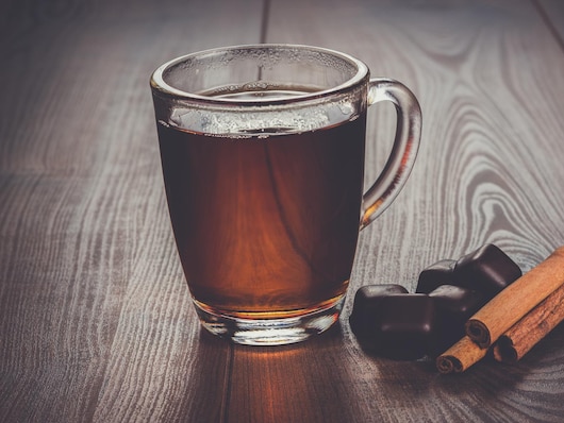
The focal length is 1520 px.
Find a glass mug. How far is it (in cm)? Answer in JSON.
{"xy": [274, 181], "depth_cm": 55.0}
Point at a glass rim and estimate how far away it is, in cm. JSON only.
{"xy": [263, 101], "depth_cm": 53.0}
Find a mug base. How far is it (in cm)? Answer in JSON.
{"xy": [270, 326], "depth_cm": 58.1}
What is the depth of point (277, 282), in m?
0.568
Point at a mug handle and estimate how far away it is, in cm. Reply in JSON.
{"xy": [398, 149], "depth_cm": 59.9}
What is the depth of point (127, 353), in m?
0.582
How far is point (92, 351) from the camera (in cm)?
58.4
